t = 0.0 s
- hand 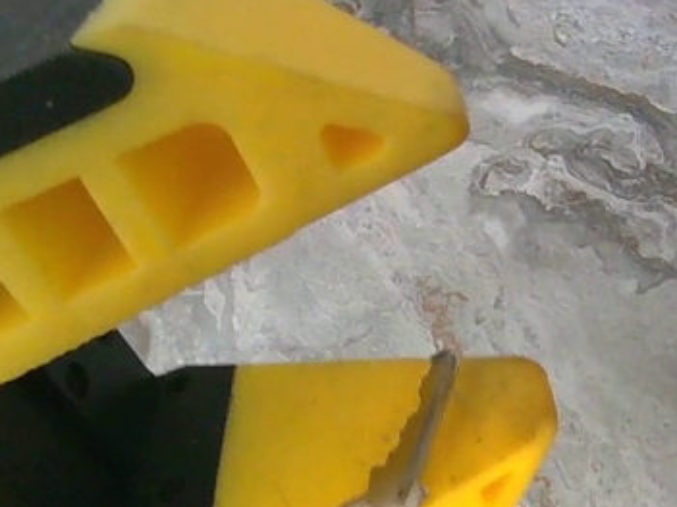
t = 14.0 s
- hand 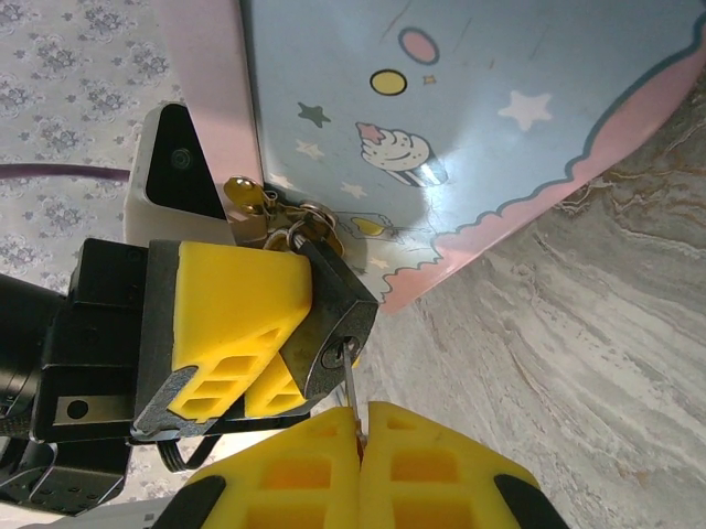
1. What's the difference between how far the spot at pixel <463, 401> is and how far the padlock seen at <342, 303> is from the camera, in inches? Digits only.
5.6
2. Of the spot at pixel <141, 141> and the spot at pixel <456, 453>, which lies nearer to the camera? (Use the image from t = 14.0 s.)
spot at pixel <456, 453>
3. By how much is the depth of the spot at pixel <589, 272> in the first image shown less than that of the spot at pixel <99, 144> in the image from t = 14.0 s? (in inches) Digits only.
14.0
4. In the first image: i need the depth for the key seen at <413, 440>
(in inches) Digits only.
4.4
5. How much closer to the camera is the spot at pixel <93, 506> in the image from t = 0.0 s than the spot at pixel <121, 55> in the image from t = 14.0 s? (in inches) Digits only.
20.5
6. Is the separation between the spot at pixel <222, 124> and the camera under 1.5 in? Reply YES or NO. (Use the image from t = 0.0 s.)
NO
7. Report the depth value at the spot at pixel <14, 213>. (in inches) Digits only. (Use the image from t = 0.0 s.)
2.7
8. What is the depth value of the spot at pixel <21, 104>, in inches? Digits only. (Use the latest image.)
24.4
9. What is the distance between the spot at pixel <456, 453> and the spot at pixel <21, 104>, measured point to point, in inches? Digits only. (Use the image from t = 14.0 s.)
31.1
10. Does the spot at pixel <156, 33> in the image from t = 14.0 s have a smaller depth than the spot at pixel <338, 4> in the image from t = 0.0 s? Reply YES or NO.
NO
